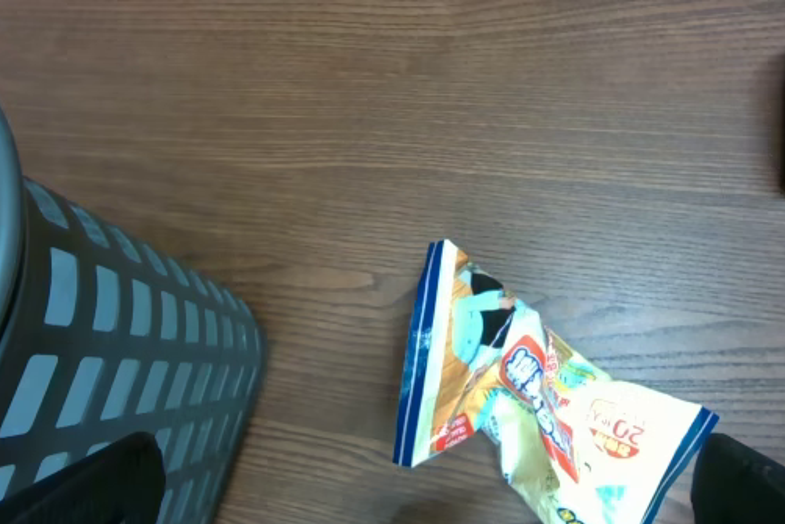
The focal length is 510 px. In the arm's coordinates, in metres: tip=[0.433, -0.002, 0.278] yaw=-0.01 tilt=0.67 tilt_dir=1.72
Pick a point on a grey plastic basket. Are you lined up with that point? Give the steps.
Grey plastic basket: pixel (89, 344)
Where the gripper would land, going straight down: (462, 413)
Error right in the picture ≈ -0.129 m
Error up in the picture ≈ 0.029 m
Picture right, in the arm's axes = (cos(yaw), sin(yaw)) = (cos(-0.01), sin(-0.01)) = (1.000, -0.010)
Picture up, in the arm's axes = (-sin(yaw), cos(yaw)) = (0.010, 1.000)
Move = error right × picture right + error up × picture up = -0.129 × (1.000, -0.010) + 0.029 × (0.010, 1.000) = (-0.129, 0.030) m
Target = tip + move = (0.433, -0.002) + (-0.129, 0.030) = (0.304, 0.028) m
Distance to move = √((-0.129)² + 0.030²) = 0.132 m
Lined up (within 0.02 m)? 0.132 ≥ 0.02, so no
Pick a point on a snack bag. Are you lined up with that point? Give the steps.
Snack bag: pixel (599, 438)
Where the gripper would land, going straight down: (462, 413)
Error right in the picture ≈ 0.083 m
Error up in the picture ≈ -0.016 m
Picture right, in the arm's axes = (cos(yaw), sin(yaw)) = (cos(-0.01), sin(-0.01)) = (1.000, -0.010)
Picture up, in the arm's axes = (-sin(yaw), cos(yaw)) = (0.010, 1.000)
Move = error right × picture right + error up × picture up = 0.083 × (1.000, -0.010) + (-0.016) × (0.010, 1.000) = (0.083, -0.017) m
Target = tip + move = (0.433, -0.002) + (0.083, -0.017) = (0.516, -0.019) m
Distance to move = √(0.083² + (-0.017)²) = 0.085 m
Lined up (within 0.02 m)? 0.085 ≥ 0.02, so no
